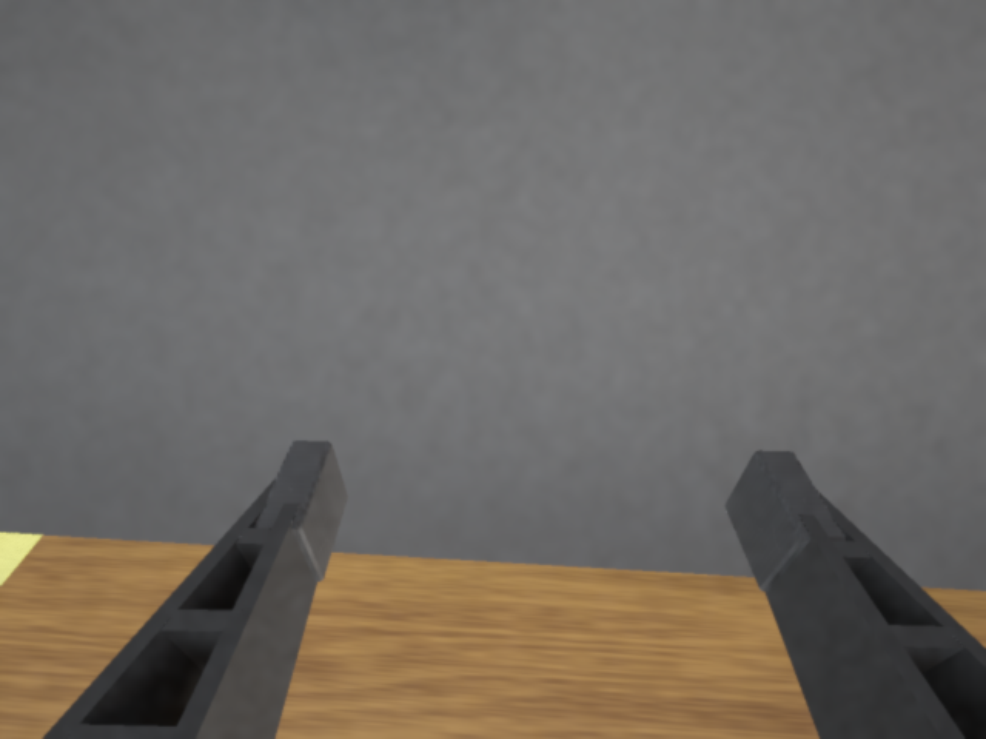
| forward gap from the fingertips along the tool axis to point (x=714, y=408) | 8.2 centimetres |
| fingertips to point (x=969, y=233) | 15.9 centimetres |
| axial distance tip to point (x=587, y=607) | 13.5 centimetres |
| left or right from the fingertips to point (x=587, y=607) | right |
